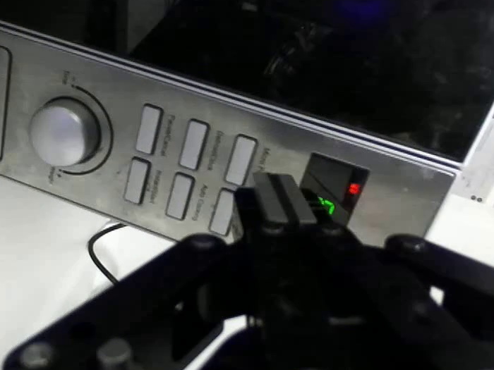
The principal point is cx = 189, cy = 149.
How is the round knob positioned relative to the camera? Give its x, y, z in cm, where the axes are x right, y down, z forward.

(-5.5, -1.2, 23.4)

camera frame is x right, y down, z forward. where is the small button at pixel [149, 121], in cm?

(-1.7, -1.3, 23.1)

